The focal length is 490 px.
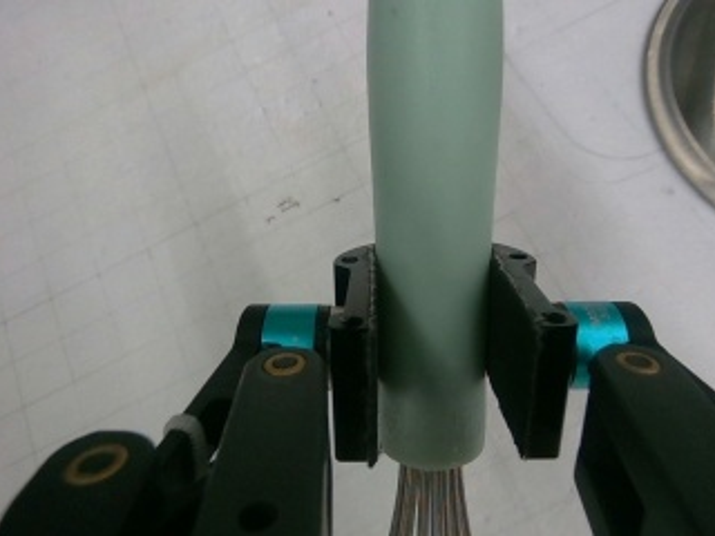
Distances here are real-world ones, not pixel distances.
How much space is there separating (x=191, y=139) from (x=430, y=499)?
188 millimetres

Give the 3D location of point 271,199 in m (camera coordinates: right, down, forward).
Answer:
(-0.036, -0.028, 0.204)

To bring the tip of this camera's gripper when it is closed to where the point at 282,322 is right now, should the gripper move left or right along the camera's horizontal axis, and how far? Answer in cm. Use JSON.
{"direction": "left", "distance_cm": 2.7}

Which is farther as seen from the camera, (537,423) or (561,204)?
(561,204)

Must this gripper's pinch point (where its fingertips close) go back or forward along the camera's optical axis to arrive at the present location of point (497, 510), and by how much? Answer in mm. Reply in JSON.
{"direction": "forward", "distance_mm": 47}

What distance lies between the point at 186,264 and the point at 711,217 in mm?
203

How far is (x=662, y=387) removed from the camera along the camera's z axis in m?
0.061

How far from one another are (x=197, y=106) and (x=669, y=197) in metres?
0.200

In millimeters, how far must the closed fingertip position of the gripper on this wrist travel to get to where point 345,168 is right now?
103

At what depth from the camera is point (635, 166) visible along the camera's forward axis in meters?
0.179

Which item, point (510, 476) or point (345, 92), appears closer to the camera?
point (510, 476)

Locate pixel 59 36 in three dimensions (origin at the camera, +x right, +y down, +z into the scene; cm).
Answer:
(-15.1, -11.7, 25.1)

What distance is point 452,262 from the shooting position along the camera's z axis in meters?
0.082

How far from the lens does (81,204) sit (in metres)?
0.223

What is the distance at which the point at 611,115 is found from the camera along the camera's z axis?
184mm

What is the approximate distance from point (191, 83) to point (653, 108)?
198 millimetres

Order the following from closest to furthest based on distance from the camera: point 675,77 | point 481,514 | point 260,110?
point 481,514, point 675,77, point 260,110

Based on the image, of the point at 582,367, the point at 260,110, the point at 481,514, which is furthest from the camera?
the point at 260,110

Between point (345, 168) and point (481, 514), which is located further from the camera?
point (345, 168)

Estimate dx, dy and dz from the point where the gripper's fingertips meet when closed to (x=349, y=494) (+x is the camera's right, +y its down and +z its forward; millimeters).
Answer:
(-17, 72, 57)

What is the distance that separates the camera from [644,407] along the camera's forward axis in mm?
58

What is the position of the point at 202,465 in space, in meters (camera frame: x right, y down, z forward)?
(-0.020, 0.026, 0.065)

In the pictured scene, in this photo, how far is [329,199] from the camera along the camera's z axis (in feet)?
0.653

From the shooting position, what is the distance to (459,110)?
0.076m

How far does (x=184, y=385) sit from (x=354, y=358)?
141 mm

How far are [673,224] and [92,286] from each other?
23.3cm

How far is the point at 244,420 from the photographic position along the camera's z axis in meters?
0.058
